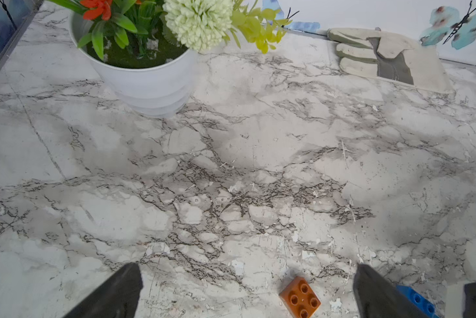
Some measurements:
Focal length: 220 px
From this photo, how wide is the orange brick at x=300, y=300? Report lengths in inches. 1.3in
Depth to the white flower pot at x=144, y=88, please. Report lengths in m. 0.233m
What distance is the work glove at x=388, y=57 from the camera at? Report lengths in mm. 436mm
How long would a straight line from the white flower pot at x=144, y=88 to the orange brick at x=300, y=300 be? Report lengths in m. 0.273m
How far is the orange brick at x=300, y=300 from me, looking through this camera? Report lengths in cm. 24.1cm
